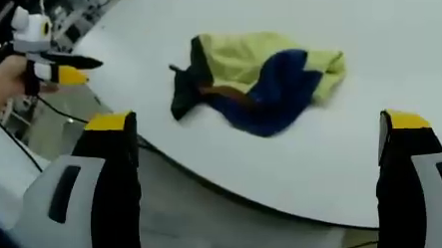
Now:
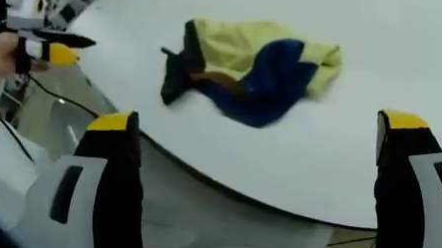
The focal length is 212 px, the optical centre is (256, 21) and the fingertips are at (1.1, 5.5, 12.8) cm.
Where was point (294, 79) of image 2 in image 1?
[300, 87]
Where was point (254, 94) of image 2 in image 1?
[261, 105]
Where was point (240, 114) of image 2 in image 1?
[248, 124]
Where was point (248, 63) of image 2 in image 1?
[255, 75]
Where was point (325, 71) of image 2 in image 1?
[330, 78]
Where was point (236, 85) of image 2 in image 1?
[244, 97]
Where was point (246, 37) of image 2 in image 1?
[250, 48]
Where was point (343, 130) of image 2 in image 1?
[349, 134]
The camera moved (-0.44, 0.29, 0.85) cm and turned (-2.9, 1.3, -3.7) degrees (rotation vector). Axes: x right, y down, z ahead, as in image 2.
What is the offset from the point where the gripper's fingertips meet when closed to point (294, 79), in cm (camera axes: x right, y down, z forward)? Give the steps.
Same point in image 1: (300, 87)
Lens distortion: small
With the camera's turn undone = (300, 87) rotated by (2.9, -1.3, 3.7) degrees = (290, 78)
Disparity in x = 290 - 294 = -4 px, too small to triangulate
Estimated depth ≈ 27.6 cm
Right of the camera ≈ 5.1 cm
Down from the camera ≈ 7.9 cm
From the fingertips = (right, down, depth) - fingertips = (5.1, 7.9, 27.6) - (1.1, 5.5, 12.8) = (4.0, 2.4, 14.8) cm
If I closed now, would that point be between the fingertips? no
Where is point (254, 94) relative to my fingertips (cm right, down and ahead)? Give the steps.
Same point in image 1: (261, 105)
Lens distortion: small
With the camera's turn undone = (261, 105) rotated by (2.9, -1.3, 3.7) degrees = (251, 93)
Disparity in x = 251 - 254 = -3 px, too small to triangulate
Estimated depth ≈ 27.0 cm
Right of the camera ≈ -0.3 cm
Down from the camera ≈ 9.8 cm
From the fingertips = (right, down, depth) - fingertips = (-0.3, 9.8, 27.0) - (1.1, 5.5, 12.8) = (-1.4, 4.3, 14.2) cm
If I closed now, would that point be between the fingertips? no
